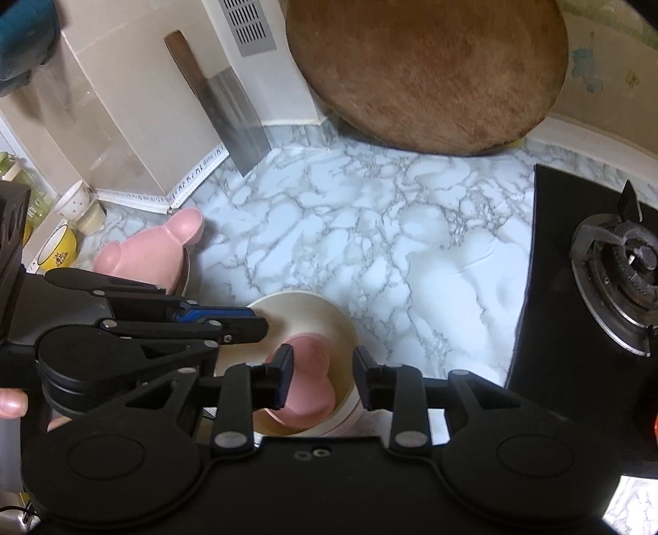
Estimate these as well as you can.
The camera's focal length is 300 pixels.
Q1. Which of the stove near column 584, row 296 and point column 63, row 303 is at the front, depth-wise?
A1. point column 63, row 303

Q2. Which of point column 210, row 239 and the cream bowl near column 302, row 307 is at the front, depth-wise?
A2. the cream bowl near column 302, row 307

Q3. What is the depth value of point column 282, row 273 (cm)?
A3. 37.2 centimetres

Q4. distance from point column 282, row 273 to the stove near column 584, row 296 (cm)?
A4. 35.5 centimetres

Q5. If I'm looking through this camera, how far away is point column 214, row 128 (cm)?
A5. 45.8 centimetres

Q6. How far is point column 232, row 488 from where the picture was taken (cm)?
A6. 4.3 centimetres

